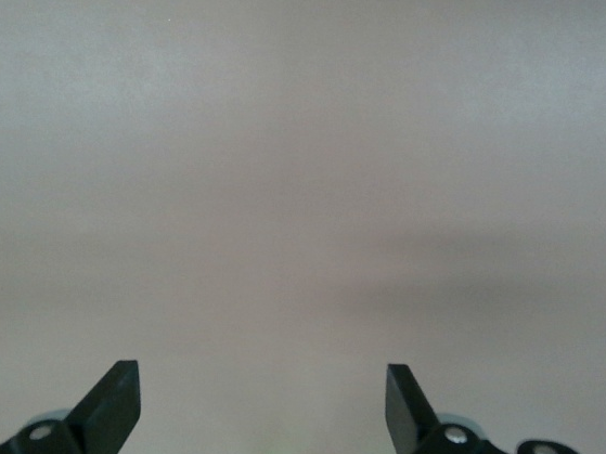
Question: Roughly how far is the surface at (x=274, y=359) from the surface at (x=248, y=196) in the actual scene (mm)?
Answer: 246 millimeters

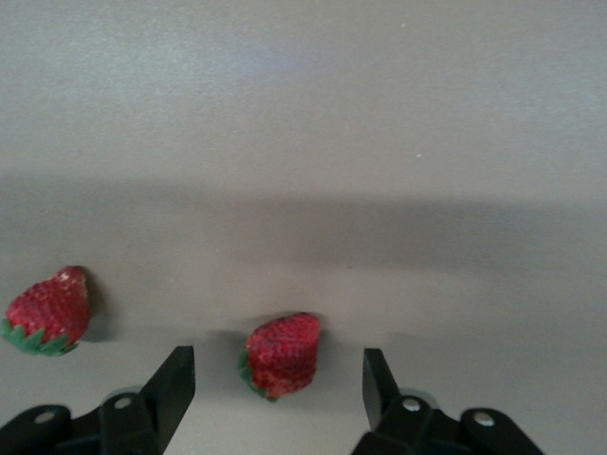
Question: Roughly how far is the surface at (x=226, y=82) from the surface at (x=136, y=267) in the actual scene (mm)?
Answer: 91 millimeters

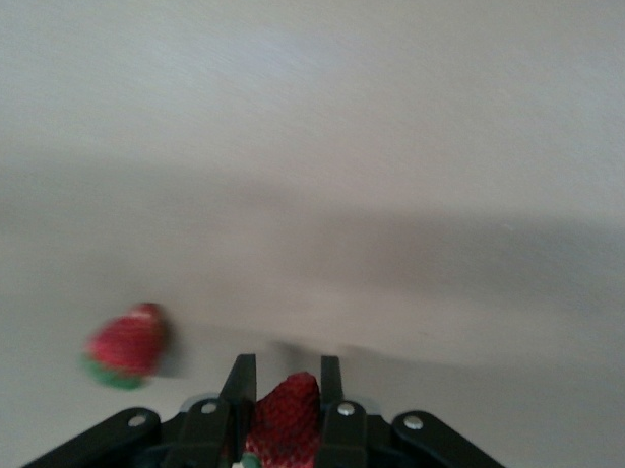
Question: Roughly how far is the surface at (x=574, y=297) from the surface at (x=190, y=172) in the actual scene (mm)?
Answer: 167 millimeters

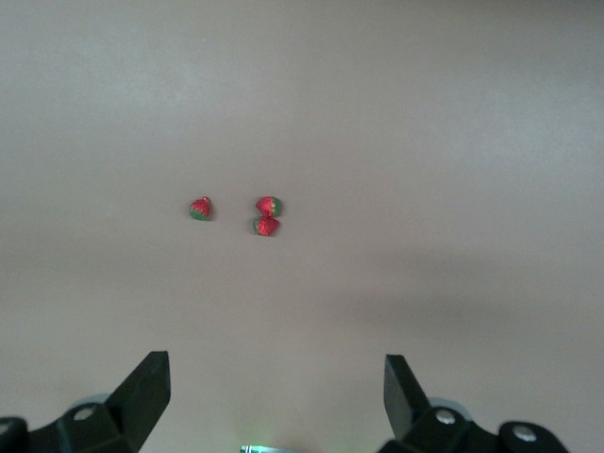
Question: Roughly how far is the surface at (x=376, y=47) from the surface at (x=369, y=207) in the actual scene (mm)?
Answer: 236 millimeters

